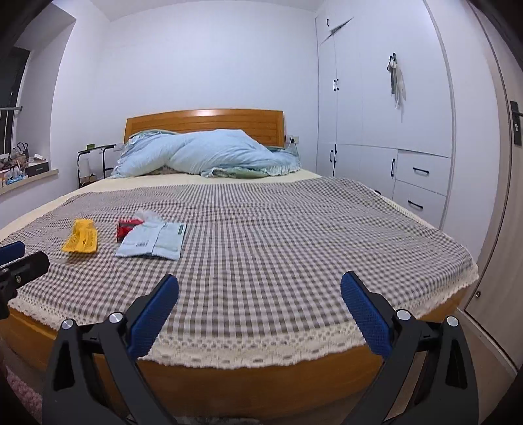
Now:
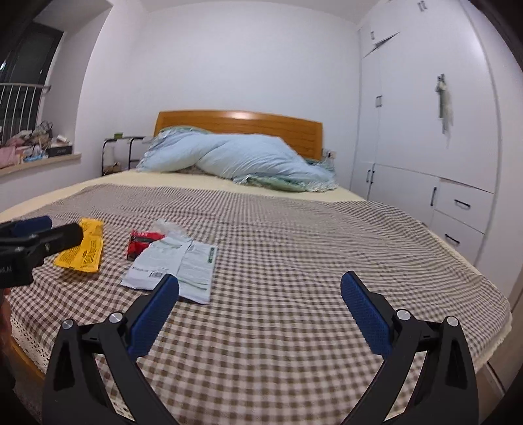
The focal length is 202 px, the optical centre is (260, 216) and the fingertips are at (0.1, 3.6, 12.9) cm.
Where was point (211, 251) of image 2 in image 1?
[180, 227]
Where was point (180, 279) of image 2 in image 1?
[157, 246]
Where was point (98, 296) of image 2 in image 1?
[99, 266]
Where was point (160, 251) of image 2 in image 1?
[141, 231]
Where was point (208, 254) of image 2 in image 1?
[178, 229]
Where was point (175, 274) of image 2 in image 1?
[155, 243]
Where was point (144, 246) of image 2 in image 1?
[130, 229]
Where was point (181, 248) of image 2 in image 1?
[157, 227]
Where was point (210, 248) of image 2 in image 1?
[180, 225]
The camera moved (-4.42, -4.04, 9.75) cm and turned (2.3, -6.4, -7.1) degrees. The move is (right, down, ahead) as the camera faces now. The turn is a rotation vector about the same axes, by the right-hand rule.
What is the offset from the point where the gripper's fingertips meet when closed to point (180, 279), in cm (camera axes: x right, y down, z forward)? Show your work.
Same point in image 1: (157, 246)
Lens distortion: too large to triangulate
Depth by eye ≈ 24.9 cm
Right of the camera ≈ -10.8 cm
Down from the camera ≈ 8.5 cm
From the fingertips = (right, down, depth) − fingertips = (-10.8, 8.5, 24.9) − (0.1, 3.6, 12.9) = (-10.9, 4.9, 12.0) cm
Between the fingers? no
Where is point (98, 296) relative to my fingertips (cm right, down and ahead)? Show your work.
Same point in image 1: (99, 266)
Lens distortion: too large to triangulate
Depth by eye ≈ 18.1 cm
Right of the camera ≈ -20.9 cm
Down from the camera ≈ 10.3 cm
From the fingertips = (right, down, depth) − fingertips = (-20.9, 10.3, 18.1) − (0.1, 3.6, 12.9) = (-21.0, 6.7, 5.2) cm
Between the fingers? no
